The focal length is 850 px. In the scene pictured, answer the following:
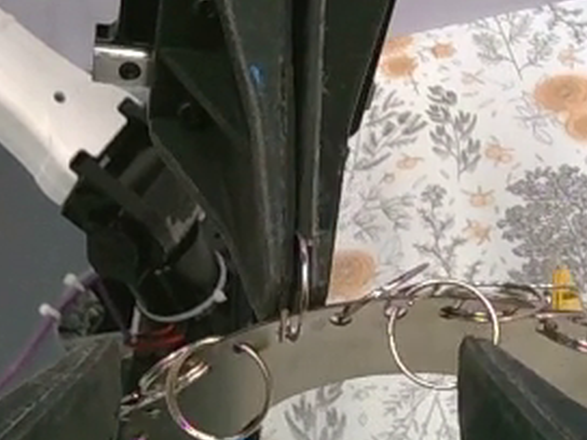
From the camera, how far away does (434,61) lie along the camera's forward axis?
2.305ft

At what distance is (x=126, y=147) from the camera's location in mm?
483

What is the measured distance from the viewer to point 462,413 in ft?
0.46

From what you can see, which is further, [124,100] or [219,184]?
[124,100]

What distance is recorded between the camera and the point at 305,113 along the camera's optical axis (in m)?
0.18

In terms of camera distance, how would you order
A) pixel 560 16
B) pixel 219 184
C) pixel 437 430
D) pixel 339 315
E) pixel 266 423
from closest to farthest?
pixel 339 315
pixel 219 184
pixel 437 430
pixel 266 423
pixel 560 16

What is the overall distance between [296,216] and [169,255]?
0.34 metres

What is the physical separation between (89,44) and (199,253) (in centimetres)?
36.1

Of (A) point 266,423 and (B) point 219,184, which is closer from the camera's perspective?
(B) point 219,184

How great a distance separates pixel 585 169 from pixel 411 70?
0.19 meters

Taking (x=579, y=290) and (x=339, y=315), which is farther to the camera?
(x=579, y=290)

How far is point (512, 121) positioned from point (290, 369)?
488 millimetres

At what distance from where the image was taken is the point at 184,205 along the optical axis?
0.50 meters

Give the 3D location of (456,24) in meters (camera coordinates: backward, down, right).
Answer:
(-0.727, -0.166, 0.139)

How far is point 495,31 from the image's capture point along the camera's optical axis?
2.324 feet

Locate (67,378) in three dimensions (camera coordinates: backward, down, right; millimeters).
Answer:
(-117, 22, -31)

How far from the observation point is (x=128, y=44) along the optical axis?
0.23 meters

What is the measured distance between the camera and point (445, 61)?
69.9cm

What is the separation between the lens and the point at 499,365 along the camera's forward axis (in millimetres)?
125

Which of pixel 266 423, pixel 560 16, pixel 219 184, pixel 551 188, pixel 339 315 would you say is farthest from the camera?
pixel 560 16

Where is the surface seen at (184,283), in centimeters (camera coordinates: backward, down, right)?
(-54.1, 4.1, -7.0)

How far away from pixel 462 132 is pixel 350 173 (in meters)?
0.09

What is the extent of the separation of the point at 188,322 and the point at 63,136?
156 mm
